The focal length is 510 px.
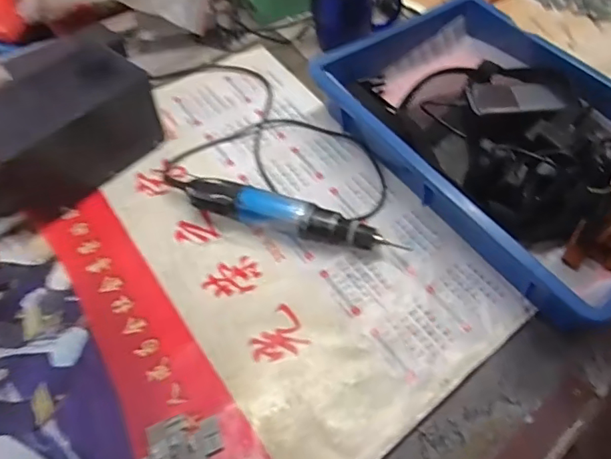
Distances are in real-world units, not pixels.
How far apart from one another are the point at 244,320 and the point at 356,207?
170 mm

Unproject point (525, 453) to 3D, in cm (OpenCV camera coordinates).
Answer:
(18.5, 18.7, 41.6)

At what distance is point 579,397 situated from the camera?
1.407ft

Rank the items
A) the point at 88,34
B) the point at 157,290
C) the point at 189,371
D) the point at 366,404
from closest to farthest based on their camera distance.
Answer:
1. the point at 366,404
2. the point at 189,371
3. the point at 157,290
4. the point at 88,34

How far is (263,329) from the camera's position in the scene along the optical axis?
1.675ft

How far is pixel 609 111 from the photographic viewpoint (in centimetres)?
54.5

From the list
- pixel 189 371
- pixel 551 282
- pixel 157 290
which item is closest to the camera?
pixel 551 282

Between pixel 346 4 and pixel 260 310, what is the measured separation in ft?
1.35

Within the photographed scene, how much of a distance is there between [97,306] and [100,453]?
136 mm

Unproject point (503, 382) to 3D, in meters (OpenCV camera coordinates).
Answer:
(0.180, 0.138, 0.448)

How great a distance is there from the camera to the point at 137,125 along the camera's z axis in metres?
0.63

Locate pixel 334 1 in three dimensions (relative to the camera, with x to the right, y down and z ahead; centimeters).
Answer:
(3.9, -30.7, 65.7)

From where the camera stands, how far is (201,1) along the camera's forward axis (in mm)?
760

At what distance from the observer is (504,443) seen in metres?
0.42

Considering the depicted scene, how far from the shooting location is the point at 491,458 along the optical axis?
0.42 meters

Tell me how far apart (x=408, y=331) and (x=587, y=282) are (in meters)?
0.20

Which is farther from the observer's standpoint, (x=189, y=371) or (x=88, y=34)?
(x=88, y=34)

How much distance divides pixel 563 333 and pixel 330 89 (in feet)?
1.21

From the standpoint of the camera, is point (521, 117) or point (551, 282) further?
point (521, 117)

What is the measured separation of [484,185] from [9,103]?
0.49m

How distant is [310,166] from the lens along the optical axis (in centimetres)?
61.9

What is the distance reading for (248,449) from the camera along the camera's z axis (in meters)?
0.46
